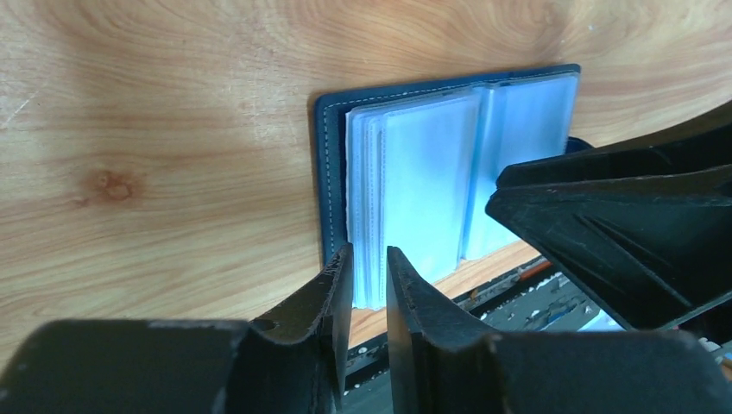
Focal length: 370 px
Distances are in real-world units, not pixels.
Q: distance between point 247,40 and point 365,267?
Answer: around 10.0 cm
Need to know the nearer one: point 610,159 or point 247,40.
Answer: point 247,40
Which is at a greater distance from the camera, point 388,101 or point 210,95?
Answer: point 388,101
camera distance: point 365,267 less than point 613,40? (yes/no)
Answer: yes
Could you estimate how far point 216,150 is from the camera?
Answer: around 11.9 cm
